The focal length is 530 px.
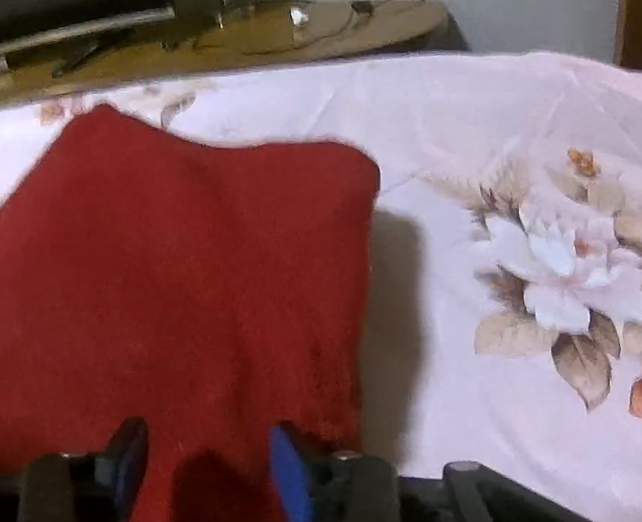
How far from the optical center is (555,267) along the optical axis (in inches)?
11.04

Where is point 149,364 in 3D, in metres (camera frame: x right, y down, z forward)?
(-0.061, 0.037, 0.184)

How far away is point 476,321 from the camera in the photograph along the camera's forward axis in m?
0.256

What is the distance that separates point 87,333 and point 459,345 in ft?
0.538

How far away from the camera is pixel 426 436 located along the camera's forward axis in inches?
8.22

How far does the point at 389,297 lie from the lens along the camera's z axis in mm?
272

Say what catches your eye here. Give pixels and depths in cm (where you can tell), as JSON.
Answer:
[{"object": "wooden stand", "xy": [297, 31], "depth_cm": 88.8}, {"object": "red cloth", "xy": [166, 263]}, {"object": "bedsheet", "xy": [514, 140], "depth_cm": 38.4}]

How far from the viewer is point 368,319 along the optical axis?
0.857 feet

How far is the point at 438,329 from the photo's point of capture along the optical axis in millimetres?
254

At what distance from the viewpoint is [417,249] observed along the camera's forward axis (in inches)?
11.75

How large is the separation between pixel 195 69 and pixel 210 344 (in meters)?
0.705

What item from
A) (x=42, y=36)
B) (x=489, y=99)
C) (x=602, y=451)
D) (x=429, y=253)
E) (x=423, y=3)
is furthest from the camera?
(x=423, y=3)

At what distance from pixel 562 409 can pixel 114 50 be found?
0.974 m

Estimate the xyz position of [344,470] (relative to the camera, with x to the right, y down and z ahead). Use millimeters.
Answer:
(5, 39, 96)

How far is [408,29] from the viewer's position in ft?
2.943

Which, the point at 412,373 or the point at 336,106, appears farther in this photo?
the point at 336,106

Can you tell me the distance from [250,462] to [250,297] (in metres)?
0.068

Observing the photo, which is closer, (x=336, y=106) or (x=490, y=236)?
(x=490, y=236)
